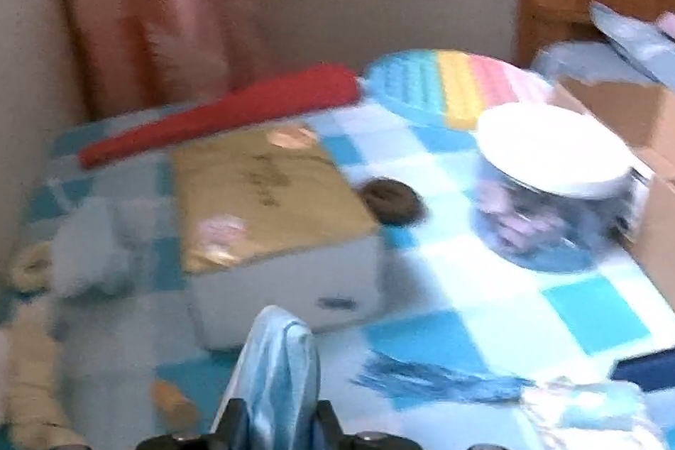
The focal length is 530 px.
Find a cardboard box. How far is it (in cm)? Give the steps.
Location: (272, 224)
Edge pixels: (180, 249), (369, 212)
Apparent size = √((369 - 180)² + (249 - 212)²) = 193 px
Actual size ≈ 9.2 cm
Distance from the camera = focal length × actual size / apparent size = 530 × 9.2 / 193 = 25.3 cm
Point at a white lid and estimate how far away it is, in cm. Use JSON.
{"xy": [556, 150], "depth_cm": 27.3}
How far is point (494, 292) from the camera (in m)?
0.29
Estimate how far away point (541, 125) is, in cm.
29.6
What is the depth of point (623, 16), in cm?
92.5
